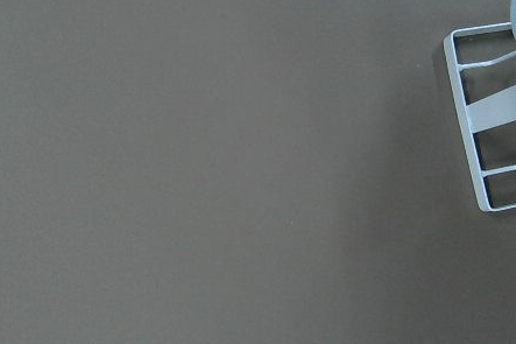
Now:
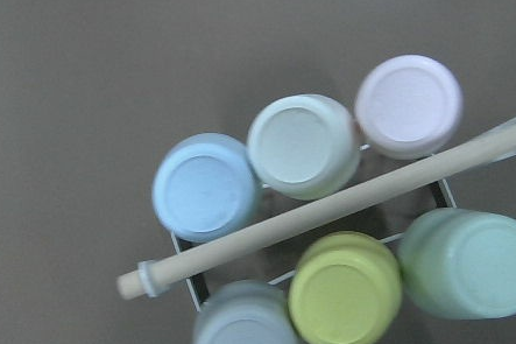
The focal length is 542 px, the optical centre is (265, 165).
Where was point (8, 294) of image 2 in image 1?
[215, 87]
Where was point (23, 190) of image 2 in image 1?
out of view
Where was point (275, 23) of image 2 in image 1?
out of view
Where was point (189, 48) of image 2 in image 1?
out of view
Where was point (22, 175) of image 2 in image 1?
out of view
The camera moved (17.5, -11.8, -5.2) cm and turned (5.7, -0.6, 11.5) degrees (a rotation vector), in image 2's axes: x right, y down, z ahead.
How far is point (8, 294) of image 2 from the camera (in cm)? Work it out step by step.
Match in image 1: (215, 87)
Lens distortion: small
Without the rotation = (215, 87) rotated by (-5.7, 0.6, -11.5) degrees = (212, 152)
Shift in x = 212 - 8 = 204 px
Pixels from centre = 212 - 265 = -53 px
Depth = (focal length * move right - pixels from centre * move ahead) / shift = (542 * 17.5 - (-53) * (-5.2)) / 204 = (9485 - 275.6) / 204 = 9209.4 / 204 = 45.1 cm
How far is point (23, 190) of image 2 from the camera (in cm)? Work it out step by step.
Match in image 1: out of view, so can't triangulate
Depth by eye: about 47.1 cm
